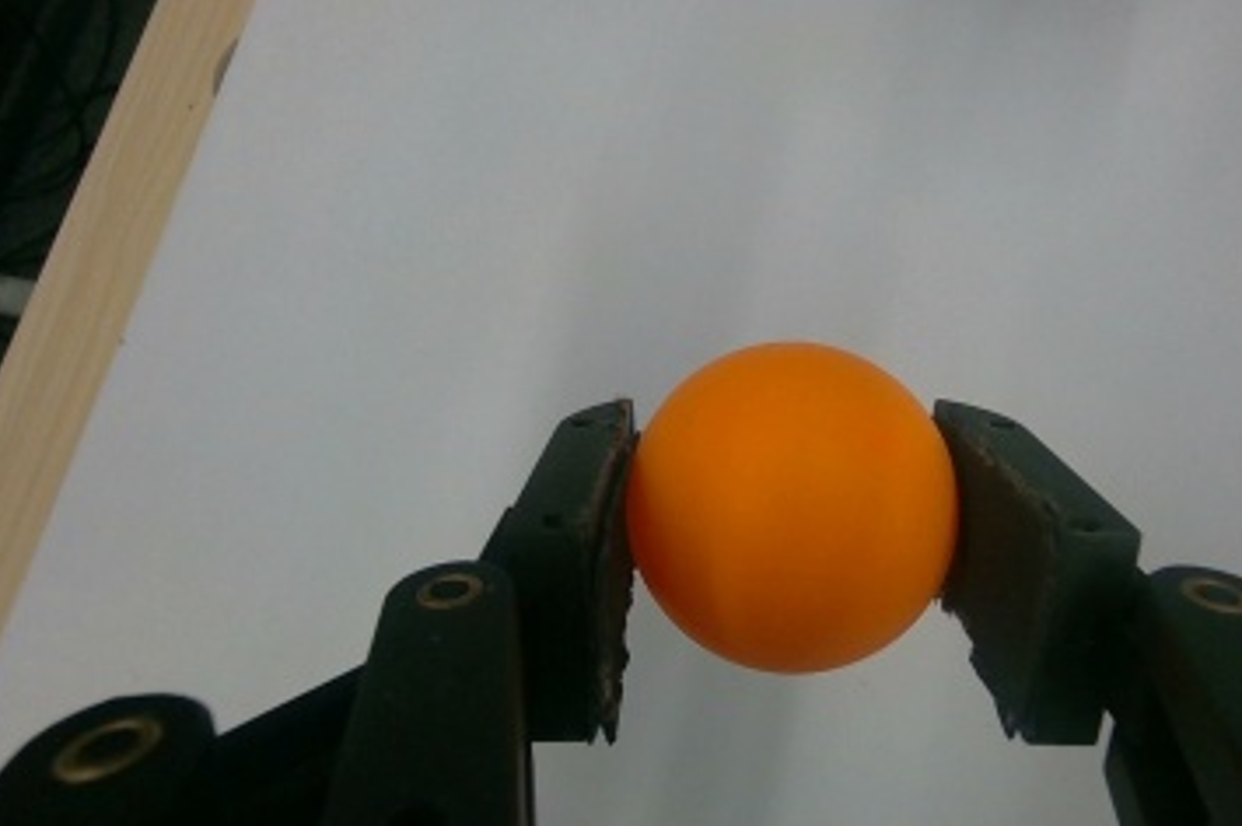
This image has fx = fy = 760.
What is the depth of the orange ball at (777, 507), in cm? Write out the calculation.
Real span ≈ 3.3 cm
Edge pixels: (627, 507), (956, 507)
Apparent span = 956 − 627 = 329 px
Distance from the camera = focal length × real span / apparent span = 760 × 3.3 / 329 = 7.6 cm
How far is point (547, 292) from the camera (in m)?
0.278
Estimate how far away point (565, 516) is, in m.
0.073
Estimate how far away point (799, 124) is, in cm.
27.0
